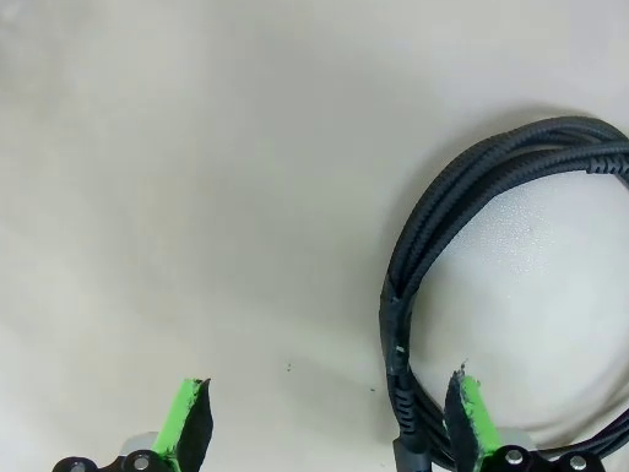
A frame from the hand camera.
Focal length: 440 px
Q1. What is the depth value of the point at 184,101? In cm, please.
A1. 15.6 centimetres

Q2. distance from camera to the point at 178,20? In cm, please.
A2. 14.6 centimetres

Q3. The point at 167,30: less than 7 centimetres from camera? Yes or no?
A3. No

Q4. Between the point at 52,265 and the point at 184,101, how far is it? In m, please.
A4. 0.103 metres

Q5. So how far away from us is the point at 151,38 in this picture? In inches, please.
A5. 5.9 inches

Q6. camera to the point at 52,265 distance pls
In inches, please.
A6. 7.3 inches

